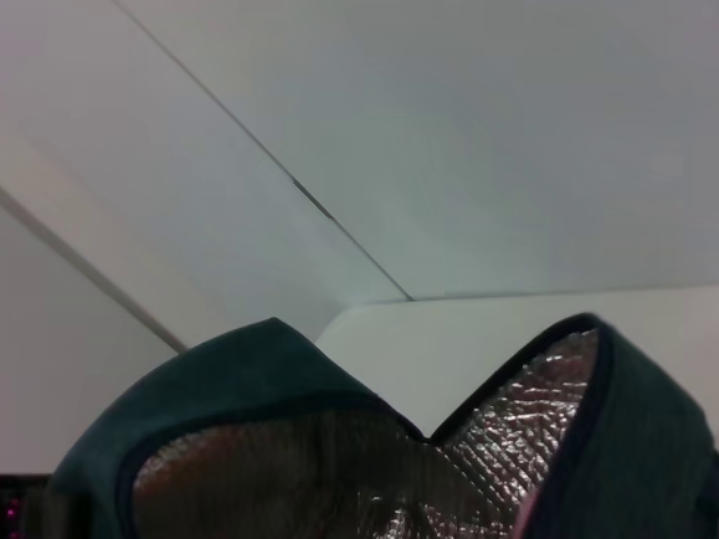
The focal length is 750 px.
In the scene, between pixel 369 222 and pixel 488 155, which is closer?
pixel 488 155

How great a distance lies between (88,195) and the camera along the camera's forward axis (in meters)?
0.909

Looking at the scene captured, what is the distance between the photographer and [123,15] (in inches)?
20.75

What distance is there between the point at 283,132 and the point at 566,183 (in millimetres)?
212

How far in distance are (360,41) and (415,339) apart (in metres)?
0.291

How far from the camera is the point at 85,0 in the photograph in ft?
1.770

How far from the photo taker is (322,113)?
0.496m

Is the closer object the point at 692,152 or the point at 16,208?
the point at 692,152

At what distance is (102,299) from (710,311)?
1064 mm

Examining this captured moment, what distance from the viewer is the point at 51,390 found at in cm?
125.0

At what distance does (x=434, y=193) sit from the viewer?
50.4 centimetres

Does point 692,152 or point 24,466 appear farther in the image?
point 24,466

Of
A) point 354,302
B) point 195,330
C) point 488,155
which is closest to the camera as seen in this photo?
point 488,155

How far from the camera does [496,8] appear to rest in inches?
13.88

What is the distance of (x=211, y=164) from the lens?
64.2 centimetres

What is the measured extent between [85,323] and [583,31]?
1106mm

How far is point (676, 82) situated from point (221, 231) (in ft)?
1.678

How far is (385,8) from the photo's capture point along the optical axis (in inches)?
15.30

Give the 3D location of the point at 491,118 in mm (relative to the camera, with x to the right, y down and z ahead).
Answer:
(73, -83, 415)

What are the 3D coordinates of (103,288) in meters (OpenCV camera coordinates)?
(-0.429, 0.033, 1.278)

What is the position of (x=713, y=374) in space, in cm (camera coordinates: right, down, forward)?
(19.0, 5.6, 40.3)

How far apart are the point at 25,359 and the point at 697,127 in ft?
3.749

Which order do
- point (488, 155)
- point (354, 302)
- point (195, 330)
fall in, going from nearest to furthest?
point (488, 155), point (354, 302), point (195, 330)
